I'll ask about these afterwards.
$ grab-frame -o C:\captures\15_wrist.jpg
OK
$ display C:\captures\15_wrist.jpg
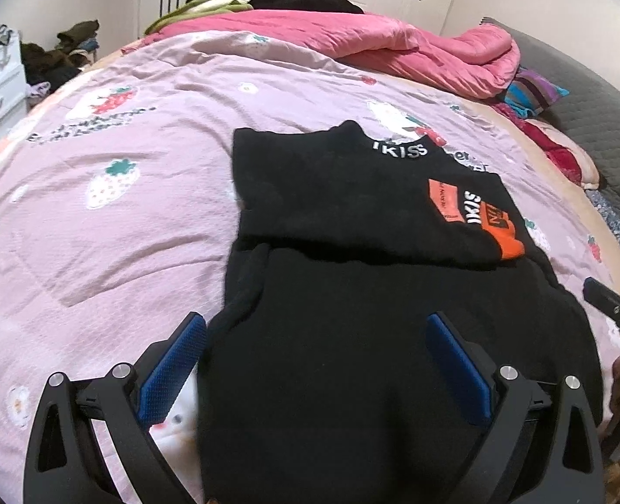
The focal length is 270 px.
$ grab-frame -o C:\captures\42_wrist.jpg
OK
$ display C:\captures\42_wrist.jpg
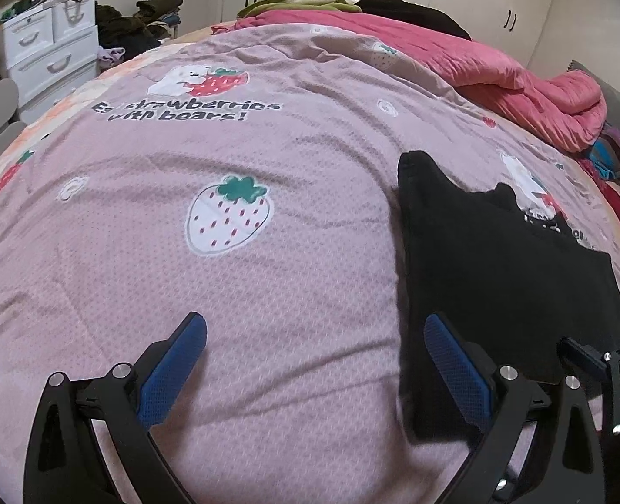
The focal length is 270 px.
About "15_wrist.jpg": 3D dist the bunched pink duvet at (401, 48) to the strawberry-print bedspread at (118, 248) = 1040 millimetres
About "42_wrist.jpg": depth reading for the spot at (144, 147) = 203 millimetres
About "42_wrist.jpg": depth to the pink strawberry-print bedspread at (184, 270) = 149 millimetres
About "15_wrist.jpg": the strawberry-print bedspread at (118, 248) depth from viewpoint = 173 millimetres
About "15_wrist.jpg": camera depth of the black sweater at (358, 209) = 231 millimetres
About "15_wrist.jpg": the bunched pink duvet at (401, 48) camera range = 726 millimetres
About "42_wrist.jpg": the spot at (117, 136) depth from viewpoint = 208 millimetres
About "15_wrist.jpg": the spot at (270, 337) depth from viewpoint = 146 millimetres
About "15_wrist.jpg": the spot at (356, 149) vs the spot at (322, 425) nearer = the spot at (322, 425)
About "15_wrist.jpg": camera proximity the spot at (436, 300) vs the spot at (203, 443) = the spot at (203, 443)
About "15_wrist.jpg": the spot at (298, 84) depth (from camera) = 435 millimetres
